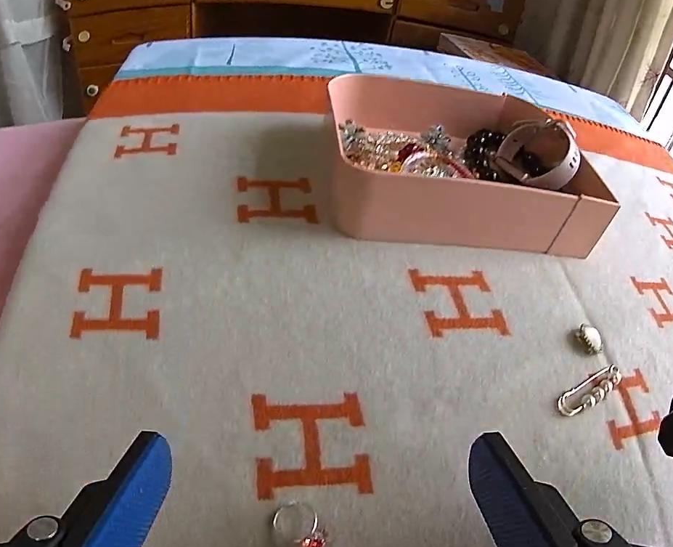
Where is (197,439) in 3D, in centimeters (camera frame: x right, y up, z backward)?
(-5.5, -6.5, -16.4)

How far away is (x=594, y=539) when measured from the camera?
0.209ft

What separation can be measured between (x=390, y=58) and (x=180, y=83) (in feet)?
0.77

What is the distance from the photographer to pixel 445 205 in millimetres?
235

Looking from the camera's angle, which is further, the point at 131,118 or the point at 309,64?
the point at 309,64

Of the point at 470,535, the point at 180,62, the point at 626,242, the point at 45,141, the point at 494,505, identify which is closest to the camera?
the point at 494,505

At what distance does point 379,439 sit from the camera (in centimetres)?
17.5

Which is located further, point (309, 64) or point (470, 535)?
point (309, 64)

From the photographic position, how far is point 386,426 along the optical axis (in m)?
0.18

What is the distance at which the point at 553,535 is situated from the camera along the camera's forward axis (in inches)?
2.62

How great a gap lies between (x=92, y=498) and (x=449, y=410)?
152 mm

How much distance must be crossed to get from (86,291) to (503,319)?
219 mm

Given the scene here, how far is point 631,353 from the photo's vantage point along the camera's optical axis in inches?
8.83

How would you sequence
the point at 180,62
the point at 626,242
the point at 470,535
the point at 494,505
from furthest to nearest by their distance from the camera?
the point at 180,62, the point at 626,242, the point at 470,535, the point at 494,505

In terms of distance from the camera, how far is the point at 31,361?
17.2cm

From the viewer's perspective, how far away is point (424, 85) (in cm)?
31.0

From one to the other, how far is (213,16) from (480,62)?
83.7cm

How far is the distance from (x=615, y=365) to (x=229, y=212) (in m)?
0.24

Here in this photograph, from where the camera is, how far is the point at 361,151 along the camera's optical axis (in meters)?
0.29

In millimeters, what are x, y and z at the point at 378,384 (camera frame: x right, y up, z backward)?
(19, -48, -192)

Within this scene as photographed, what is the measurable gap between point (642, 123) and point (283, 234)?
0.84 m

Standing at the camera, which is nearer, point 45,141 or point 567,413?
point 567,413

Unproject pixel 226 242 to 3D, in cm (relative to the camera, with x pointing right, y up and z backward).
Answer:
(-5.9, 1.7, -23.7)
